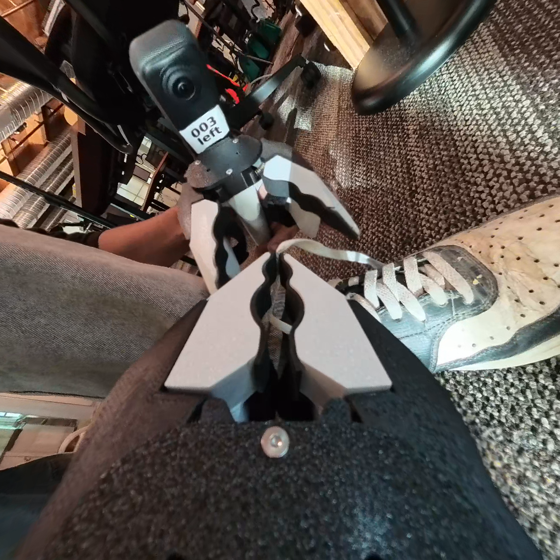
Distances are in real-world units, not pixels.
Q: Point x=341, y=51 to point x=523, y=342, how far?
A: about 0.706 metres
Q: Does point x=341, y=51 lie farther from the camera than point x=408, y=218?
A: yep
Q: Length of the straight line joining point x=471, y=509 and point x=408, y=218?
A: about 0.296 metres
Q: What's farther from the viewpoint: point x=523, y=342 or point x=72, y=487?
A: point x=523, y=342
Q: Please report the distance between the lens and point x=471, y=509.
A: about 0.041 metres
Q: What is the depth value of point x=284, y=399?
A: about 0.177 metres
